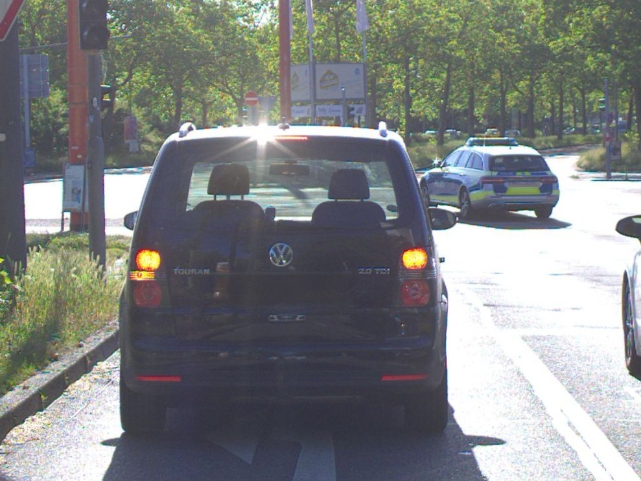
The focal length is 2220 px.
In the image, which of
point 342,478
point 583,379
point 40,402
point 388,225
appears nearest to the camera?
point 342,478

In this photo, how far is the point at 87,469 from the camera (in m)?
10.7

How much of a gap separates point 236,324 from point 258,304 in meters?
0.19

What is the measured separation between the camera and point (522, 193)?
43.9 m

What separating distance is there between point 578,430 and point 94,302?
6351mm

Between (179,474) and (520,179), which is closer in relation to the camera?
(179,474)

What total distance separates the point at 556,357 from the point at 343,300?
5.15m

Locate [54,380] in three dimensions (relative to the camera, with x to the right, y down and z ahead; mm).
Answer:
(-1598, 835, 13369)

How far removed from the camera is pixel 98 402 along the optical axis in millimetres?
13288

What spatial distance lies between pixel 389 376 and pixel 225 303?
0.89 metres

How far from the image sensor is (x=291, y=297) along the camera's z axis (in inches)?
441

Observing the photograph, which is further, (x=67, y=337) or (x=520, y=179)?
(x=520, y=179)

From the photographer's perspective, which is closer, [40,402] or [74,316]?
[40,402]

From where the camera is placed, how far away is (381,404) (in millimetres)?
11459

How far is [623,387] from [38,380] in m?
3.70

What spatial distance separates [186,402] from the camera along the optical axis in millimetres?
11519

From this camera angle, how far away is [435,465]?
422 inches

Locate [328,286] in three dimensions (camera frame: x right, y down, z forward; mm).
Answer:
(41, 227, 11128)

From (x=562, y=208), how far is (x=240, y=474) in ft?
113

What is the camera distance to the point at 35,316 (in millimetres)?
16650

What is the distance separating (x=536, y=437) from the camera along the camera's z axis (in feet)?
38.5

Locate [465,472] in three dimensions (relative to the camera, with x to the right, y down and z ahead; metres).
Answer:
(0.69, 1.09, 10.56)

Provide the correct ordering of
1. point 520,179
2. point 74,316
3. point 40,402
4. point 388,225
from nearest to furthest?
point 388,225, point 40,402, point 74,316, point 520,179
